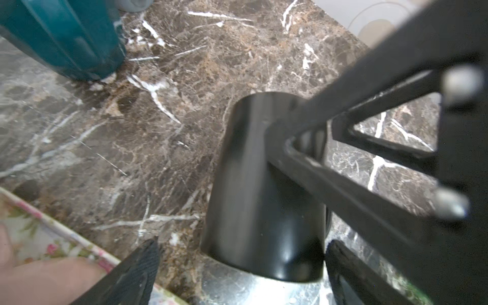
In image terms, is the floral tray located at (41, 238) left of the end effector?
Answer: yes
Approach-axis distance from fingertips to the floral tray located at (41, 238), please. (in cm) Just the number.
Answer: 2.1
